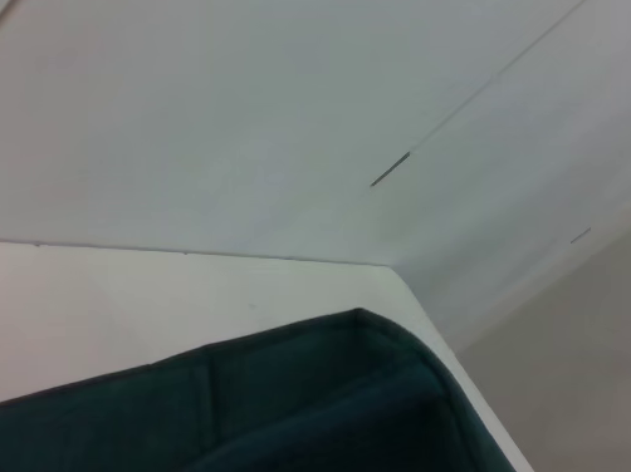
- Give me the range from the camera to the surface at (381, 111).
- ~532 mm
- What's the range from the camera to the surface at (419, 92)?
- ~538 mm
- Could you estimate how far the surface at (561, 224) is from the camera?
- ~1150 mm
- Identify whichever of the surface at (539, 409) and the surface at (258, 4) lies farther from the camera.
- The surface at (539, 409)
- How far is the surface at (539, 409) away from the surface at (381, 111)?
- ~1309 mm
